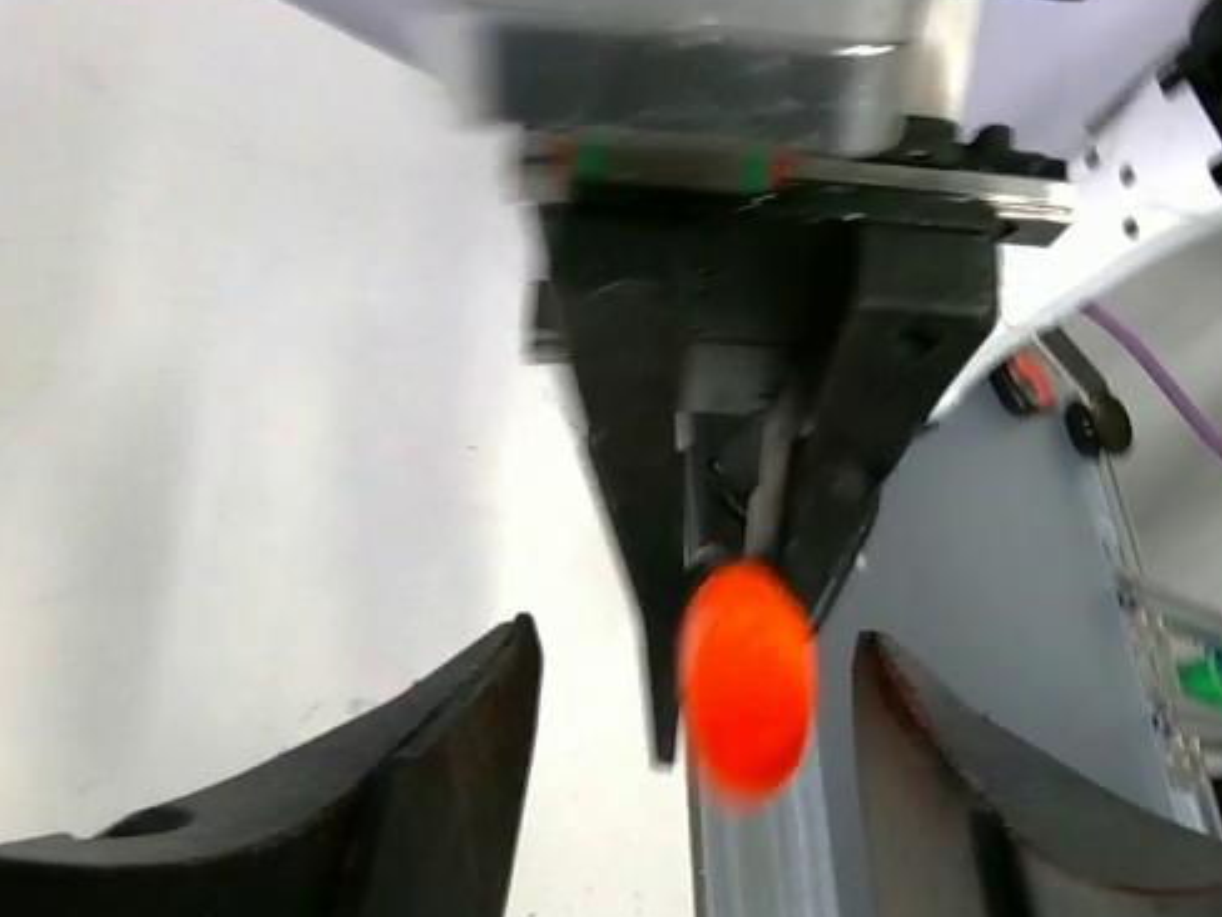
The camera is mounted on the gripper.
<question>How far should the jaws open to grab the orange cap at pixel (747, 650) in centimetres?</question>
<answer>around 1.7 cm</answer>
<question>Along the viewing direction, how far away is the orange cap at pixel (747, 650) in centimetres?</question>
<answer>around 12.5 cm</answer>
